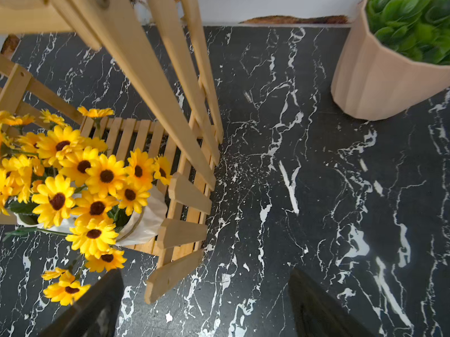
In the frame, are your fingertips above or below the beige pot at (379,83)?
below
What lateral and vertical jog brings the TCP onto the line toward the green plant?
right 22.1 centimetres and up 12.1 centimetres
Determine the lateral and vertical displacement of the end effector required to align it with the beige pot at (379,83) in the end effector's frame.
right 20.3 centimetres and up 7.4 centimetres
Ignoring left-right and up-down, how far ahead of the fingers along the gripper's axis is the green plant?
16.7 centimetres
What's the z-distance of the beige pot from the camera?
22.2 centimetres
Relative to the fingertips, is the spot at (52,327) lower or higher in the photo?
lower
